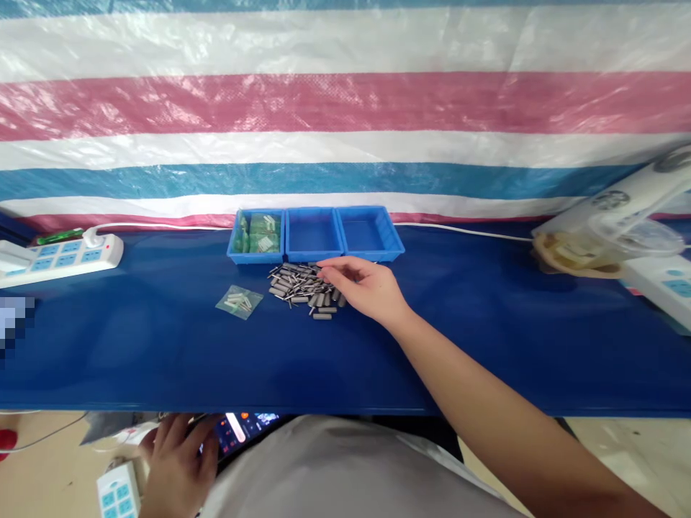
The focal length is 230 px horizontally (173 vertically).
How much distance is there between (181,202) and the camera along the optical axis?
36.5cm

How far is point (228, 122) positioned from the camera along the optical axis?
273 millimetres

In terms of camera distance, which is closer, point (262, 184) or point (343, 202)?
point (262, 184)

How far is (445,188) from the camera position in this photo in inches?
17.96

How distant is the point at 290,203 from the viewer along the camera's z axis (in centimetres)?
43.1

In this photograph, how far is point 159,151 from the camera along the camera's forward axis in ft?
0.91

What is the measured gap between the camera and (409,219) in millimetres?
534

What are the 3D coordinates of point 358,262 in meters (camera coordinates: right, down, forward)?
(0.013, 0.006, 0.311)

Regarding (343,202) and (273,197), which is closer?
(273,197)

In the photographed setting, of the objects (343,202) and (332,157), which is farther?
(343,202)

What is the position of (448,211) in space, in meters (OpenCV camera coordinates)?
(0.189, -0.124, 0.513)

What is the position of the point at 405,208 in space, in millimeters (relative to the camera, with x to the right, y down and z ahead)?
(111, -135, 503)

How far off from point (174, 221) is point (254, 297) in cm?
28.2

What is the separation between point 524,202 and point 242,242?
1.723 feet

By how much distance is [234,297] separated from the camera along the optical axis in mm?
344

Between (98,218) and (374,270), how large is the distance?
564mm

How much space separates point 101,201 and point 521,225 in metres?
0.85

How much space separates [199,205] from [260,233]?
143 millimetres

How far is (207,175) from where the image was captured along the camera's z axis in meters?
0.33

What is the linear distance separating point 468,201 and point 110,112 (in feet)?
1.92

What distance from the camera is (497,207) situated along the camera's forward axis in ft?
1.69
